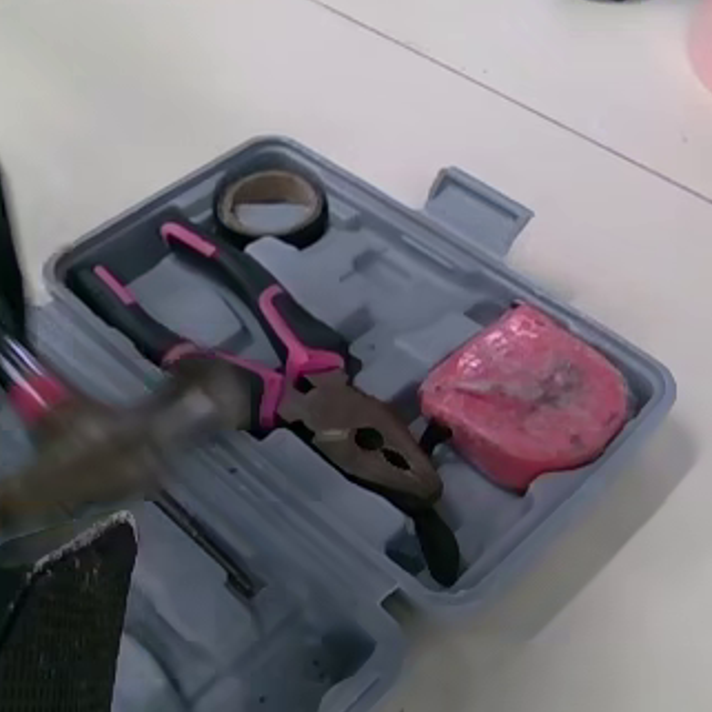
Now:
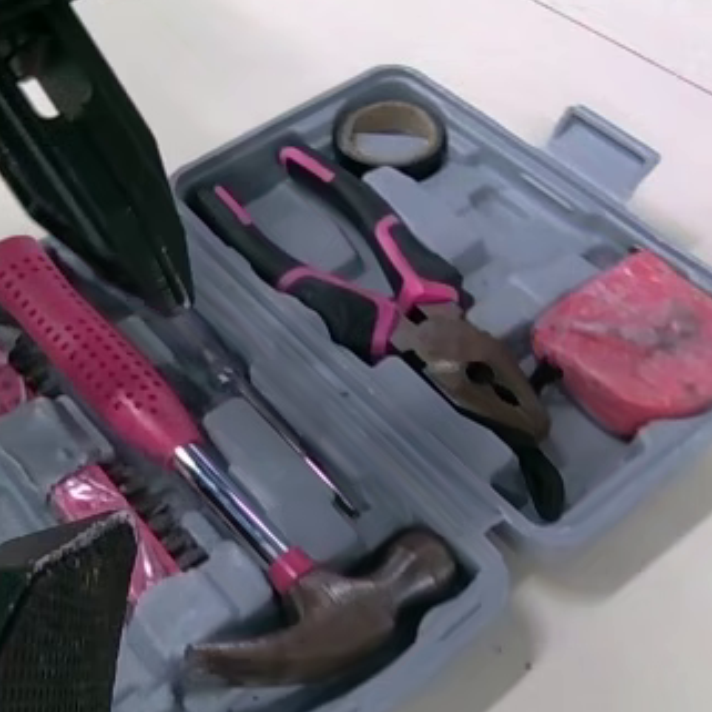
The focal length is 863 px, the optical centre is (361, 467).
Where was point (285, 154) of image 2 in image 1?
[165, 229]
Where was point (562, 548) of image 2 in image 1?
[460, 612]
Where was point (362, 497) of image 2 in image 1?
[257, 576]
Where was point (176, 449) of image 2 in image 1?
hidden
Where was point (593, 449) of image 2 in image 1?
[486, 506]
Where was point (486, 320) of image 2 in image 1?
[374, 384]
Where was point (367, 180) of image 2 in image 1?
[249, 252]
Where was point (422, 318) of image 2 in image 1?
[309, 387]
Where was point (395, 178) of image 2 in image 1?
[277, 248]
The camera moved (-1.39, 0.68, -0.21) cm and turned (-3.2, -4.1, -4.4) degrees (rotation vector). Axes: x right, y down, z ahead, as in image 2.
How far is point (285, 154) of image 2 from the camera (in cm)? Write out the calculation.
Match in image 1: (165, 229)
Lens distortion: small
With the camera's turn undone = (165, 229) rotated by (3.2, 4.1, 4.4) degrees = (247, 168)
Parallax in x = 247 − 285 = -38 px
Pixels from centre = 247 − 361 = -114 px
Depth = (focal length × move right − pixels from centre × move ahead) / parallax = (863 × (-1.39) − (-114) × (-0.21)) / (-38) = (-1199.57 − 23.94) / (-38) = -1223.51 / (-38) = 32.2 cm
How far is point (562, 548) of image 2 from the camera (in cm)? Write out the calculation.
Match in image 1: (460, 612)
Lens distortion: small
With the camera's turn undone = (460, 612) rotated by (3.2, 4.1, 4.4) degrees = (512, 574)
Parallax in x = 512 − 562 = -50 px
Pixels from centre = 512 − 361 = 151 px
Depth = (focal length × move right − pixels from centre × move ahead) / parallax = (863 × (-1.39) − 151 × (-0.21)) / (-50) = (-1199.57 − (-31.71)) / (-50) = -1167.86 / (-50) = 23.4 cm
